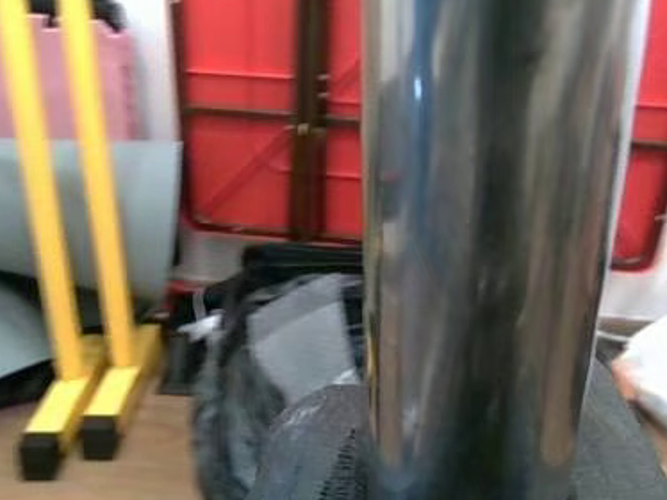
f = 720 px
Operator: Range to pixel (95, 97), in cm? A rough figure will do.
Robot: Its depth is about 101 centimetres.
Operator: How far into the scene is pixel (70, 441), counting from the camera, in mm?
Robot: That's 1054 millimetres.
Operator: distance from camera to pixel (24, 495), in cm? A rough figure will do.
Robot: Approximately 98 centimetres.
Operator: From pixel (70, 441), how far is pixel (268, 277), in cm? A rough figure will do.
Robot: They're about 39 centimetres apart.
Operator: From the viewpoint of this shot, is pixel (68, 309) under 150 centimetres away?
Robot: Yep.
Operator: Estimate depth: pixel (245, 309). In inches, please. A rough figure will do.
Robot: Roughly 36 inches.
